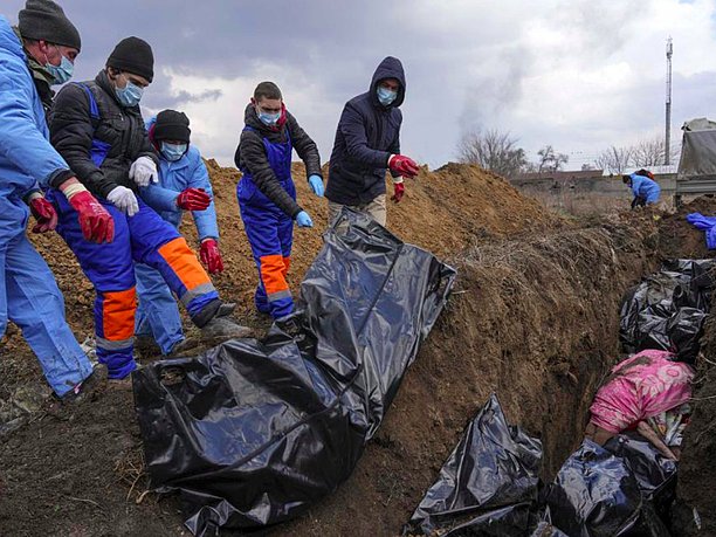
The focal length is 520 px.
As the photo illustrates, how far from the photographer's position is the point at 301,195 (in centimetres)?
936

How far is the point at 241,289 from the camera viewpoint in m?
5.81

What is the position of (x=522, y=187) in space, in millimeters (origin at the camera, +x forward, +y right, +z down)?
(22534, 7085, -3483)

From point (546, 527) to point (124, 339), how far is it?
90.9 inches

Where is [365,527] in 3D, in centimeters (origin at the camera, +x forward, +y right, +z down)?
(231, 3, 114)

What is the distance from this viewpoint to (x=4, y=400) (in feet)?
10.0

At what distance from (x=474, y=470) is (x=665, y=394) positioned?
164 centimetres

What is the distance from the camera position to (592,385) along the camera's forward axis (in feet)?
14.6

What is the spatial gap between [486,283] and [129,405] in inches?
91.0

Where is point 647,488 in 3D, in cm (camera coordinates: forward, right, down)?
(275, 152, 116)

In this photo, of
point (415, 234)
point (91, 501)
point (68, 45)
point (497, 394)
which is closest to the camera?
point (91, 501)

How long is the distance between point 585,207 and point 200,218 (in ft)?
55.4

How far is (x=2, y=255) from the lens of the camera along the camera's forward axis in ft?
7.97

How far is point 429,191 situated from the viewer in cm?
1207

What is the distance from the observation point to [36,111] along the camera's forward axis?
242 centimetres

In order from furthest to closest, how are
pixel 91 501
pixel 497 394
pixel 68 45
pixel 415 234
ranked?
pixel 415 234
pixel 497 394
pixel 68 45
pixel 91 501

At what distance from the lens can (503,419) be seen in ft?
9.52

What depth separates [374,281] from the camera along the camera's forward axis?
2702mm

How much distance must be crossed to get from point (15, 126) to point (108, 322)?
1.04m

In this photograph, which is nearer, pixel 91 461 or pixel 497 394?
pixel 91 461

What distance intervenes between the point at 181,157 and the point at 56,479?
2247 mm

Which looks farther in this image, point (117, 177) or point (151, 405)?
point (117, 177)

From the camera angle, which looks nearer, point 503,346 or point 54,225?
point 54,225
